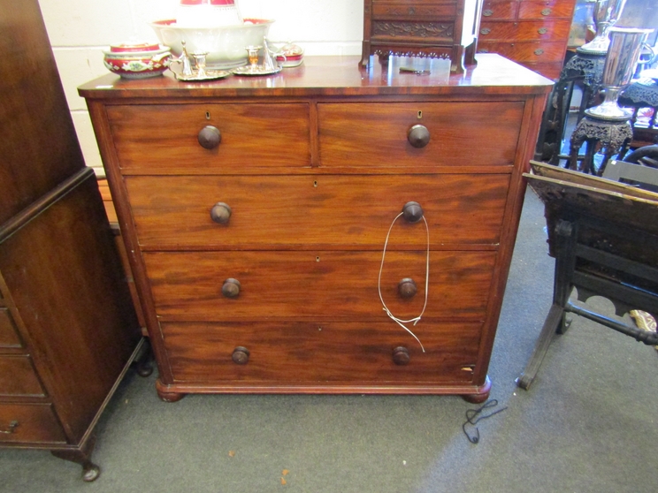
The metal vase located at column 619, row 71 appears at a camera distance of 250 cm.
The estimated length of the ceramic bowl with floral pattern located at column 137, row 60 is 19 cm.
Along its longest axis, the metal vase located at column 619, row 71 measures 40 cm.
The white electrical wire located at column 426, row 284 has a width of 16 cm.
